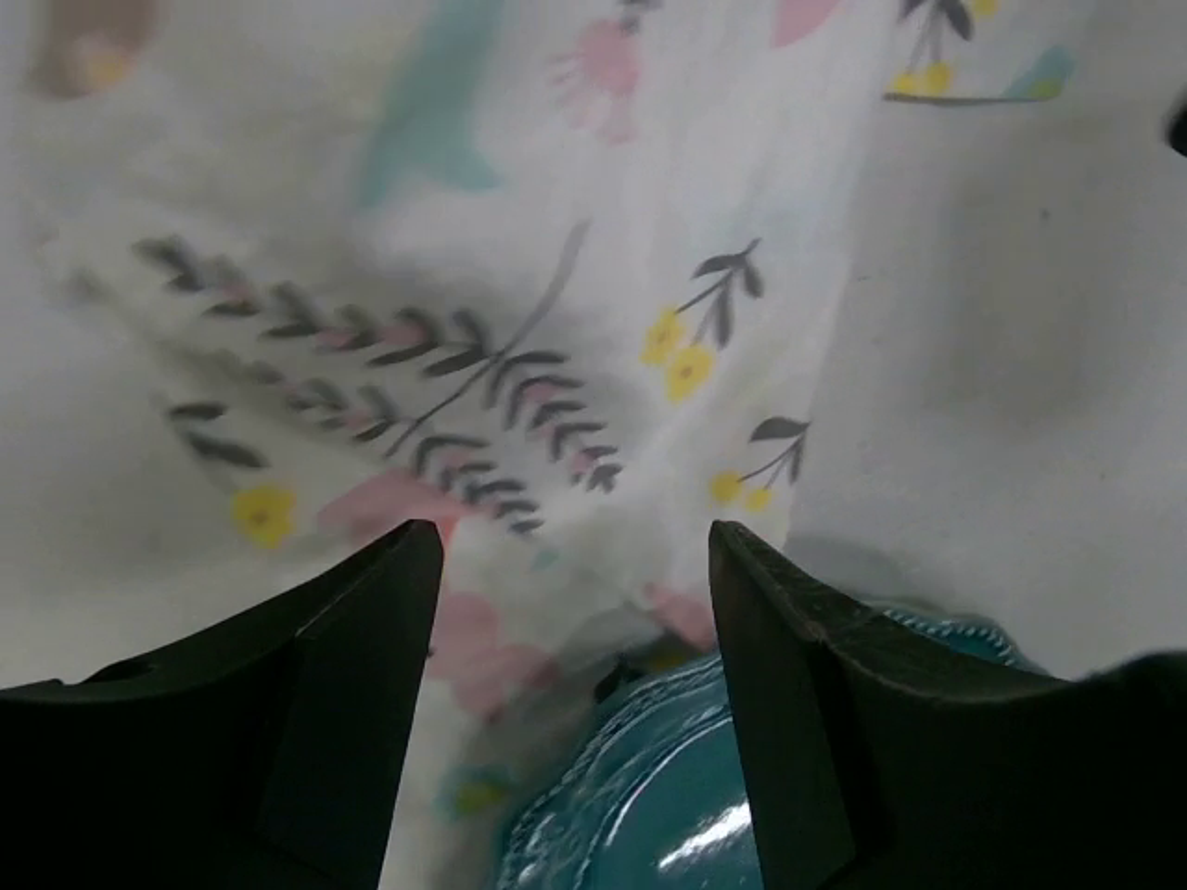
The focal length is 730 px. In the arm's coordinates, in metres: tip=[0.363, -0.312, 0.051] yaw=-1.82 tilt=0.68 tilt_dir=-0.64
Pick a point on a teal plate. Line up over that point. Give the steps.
Teal plate: pixel (650, 811)
Spot straight below the gripper: (538, 491)
Error right in the picture ≈ 0.032 m
Error up in the picture ≈ -0.104 m
Picture right, in the arm's axes = (cos(yaw), sin(yaw)) = (cos(-1.82), sin(-1.82)) = (-0.247, -0.969)
Picture up, in the arm's axes = (-sin(yaw), cos(yaw)) = (0.969, -0.247)
Move = error right × picture right + error up × picture up = 0.032 × (-0.247, -0.969) + (-0.104) × (0.969, -0.247) = (-0.109, -0.005) m
New position = tip + move = (0.363, -0.312) + (-0.109, -0.005) = (0.254, -0.317) m
Distance to move = √((-0.109)² + (-0.005)²) = 0.109 m
Lined up already (within 0.02 m)? 0.109 ≥ 0.02, so no
